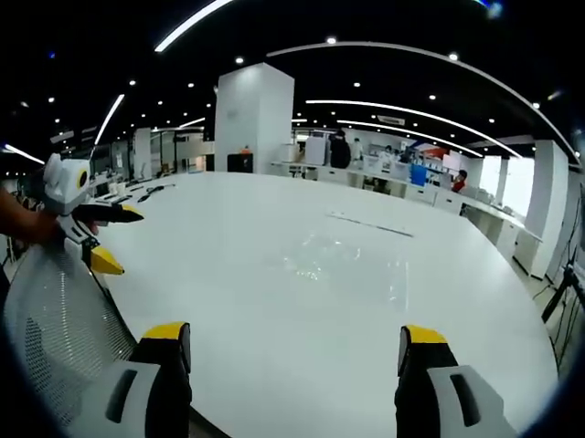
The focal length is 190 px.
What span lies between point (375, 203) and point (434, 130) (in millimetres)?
6506

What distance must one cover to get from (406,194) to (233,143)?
2.611m

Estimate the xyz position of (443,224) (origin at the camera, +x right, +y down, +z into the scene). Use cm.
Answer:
(69.1, -5.1, 68.9)

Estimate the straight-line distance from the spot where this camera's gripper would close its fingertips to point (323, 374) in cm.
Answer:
9.9

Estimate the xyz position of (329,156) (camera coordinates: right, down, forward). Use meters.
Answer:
(0.520, -1.132, 2.555)

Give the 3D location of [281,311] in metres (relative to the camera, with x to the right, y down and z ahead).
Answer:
(-0.016, 0.103, 0.248)

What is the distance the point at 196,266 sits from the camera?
32.1 cm

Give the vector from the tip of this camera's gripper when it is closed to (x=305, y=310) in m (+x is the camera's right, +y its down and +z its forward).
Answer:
(0.006, 0.048, 0.126)

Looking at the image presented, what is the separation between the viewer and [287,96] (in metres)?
2.778

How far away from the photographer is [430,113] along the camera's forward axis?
11.137ft

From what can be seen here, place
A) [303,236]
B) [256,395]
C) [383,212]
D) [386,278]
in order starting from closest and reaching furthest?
[256,395]
[386,278]
[303,236]
[383,212]

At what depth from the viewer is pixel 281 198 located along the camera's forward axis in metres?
0.804

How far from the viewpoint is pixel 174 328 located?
8.1 cm

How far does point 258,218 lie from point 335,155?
233.4 cm

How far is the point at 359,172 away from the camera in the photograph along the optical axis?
2.290m

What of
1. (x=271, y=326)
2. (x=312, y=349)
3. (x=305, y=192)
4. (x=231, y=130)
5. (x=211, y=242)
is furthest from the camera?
(x=231, y=130)

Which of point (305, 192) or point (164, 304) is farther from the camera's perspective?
point (305, 192)

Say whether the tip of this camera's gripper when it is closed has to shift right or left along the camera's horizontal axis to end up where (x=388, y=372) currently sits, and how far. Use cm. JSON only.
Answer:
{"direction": "right", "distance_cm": 9.7}

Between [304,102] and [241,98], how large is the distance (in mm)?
2707

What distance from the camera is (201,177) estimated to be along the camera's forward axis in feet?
4.395

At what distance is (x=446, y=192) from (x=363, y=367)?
2.853 meters

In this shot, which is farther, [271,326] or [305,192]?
[305,192]

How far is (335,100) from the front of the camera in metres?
4.044

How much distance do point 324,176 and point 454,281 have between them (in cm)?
234.6

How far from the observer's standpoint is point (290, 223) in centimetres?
54.7

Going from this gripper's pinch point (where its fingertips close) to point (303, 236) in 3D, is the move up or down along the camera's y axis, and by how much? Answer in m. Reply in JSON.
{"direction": "up", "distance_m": 0.053}

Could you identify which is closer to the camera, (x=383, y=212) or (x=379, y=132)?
(x=383, y=212)
